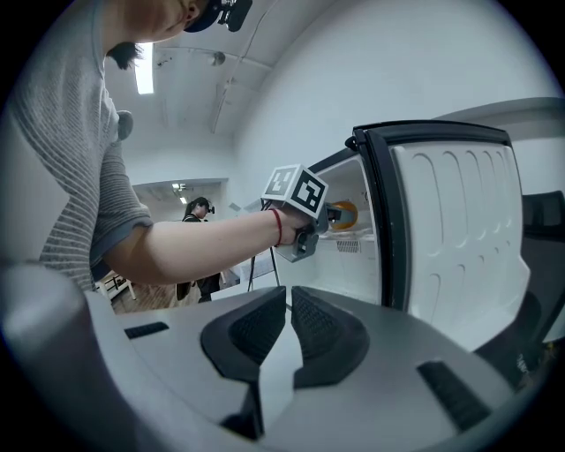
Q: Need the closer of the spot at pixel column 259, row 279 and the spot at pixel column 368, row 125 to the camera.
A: The spot at pixel column 368, row 125 sits closer.
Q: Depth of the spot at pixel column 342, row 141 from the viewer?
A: 32.9 inches, roughly.
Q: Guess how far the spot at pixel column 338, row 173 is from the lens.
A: Its depth is about 10.3 inches.
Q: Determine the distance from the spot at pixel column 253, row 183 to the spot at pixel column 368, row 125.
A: About 80.3 inches, straight-line.
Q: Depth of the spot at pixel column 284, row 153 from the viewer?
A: Its depth is about 53.4 inches.
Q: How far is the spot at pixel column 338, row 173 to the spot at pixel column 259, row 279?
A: Approximately 36.0 inches.
